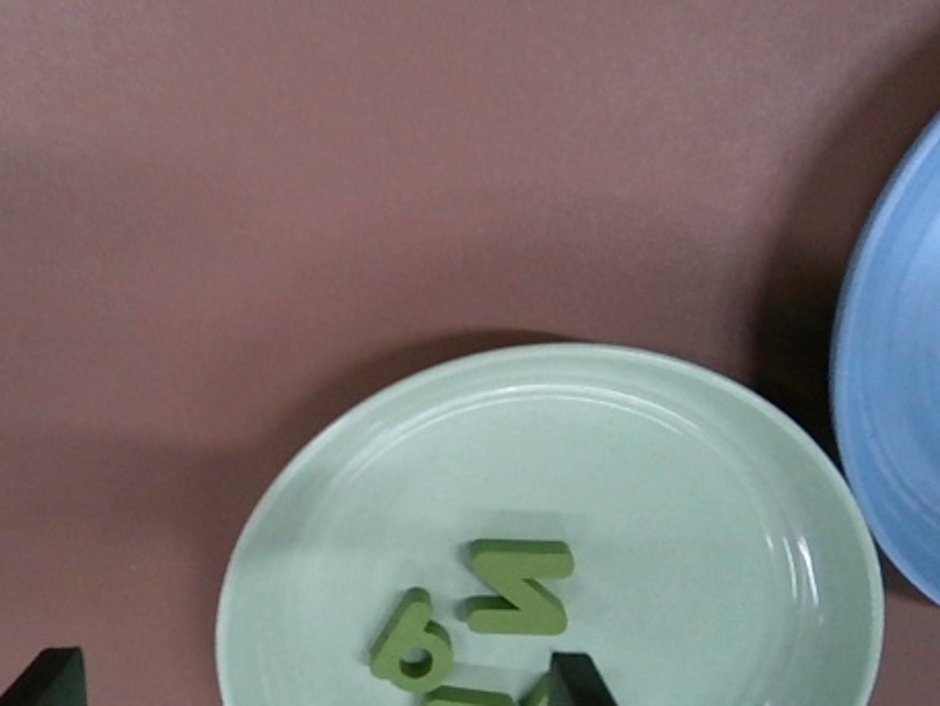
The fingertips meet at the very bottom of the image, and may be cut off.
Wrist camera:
- What is the green letter located at (513, 567)'s position relative to the fingertips, in the tool frame in centimeters? No need to be exact. Spell it out.
- right six centimetres, up zero centimetres, forward eight centimetres
- How far must the fingertips go to be at the green plate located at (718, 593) in centimeters? No need to be exact. Spell it out.
- fifteen centimetres
